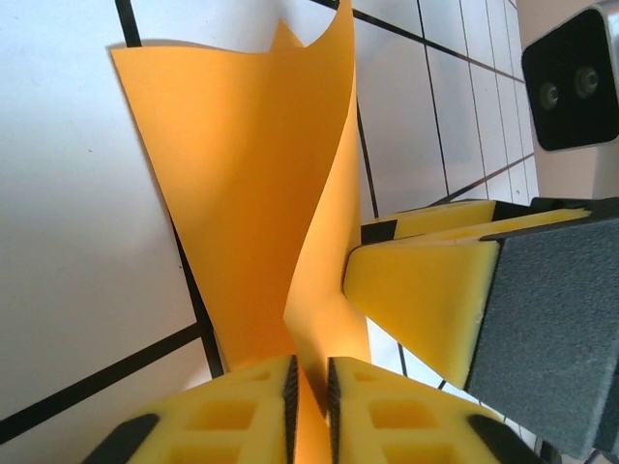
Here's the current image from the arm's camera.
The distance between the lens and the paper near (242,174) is 0.113 metres.
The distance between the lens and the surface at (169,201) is 0.094 metres.
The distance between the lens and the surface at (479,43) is 0.347 metres.
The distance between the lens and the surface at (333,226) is 0.102 metres.
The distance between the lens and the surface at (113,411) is 0.081 metres.
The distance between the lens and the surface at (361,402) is 0.069 metres.
